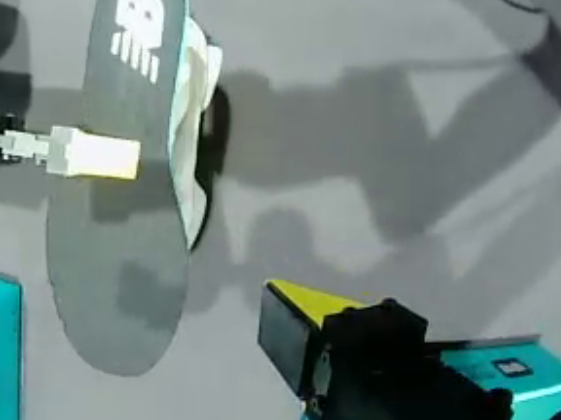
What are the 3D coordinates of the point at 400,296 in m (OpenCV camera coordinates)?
(0.158, 0.111, 0.507)

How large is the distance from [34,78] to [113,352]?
38.1cm

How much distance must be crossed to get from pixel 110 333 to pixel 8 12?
0.457 m

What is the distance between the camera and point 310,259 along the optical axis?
48.9 centimetres

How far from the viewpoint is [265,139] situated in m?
0.465

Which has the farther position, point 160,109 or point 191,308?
point 191,308

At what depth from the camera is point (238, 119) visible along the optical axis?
1.507 feet

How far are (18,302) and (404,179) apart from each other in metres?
0.516

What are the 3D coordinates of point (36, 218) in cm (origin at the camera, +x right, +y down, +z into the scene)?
(-30.2, 1.9, 45.4)

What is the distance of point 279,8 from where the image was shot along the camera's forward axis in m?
0.446

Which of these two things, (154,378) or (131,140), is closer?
(131,140)

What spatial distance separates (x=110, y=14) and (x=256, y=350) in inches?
16.53

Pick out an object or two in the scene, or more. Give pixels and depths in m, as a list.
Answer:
- insole [129, 228]: 0.226 m

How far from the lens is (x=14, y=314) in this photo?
1.482ft

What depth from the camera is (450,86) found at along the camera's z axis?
479 millimetres

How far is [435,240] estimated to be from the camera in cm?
50.1

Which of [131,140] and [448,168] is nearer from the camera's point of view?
[131,140]

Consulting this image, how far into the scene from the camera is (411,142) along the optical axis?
482mm
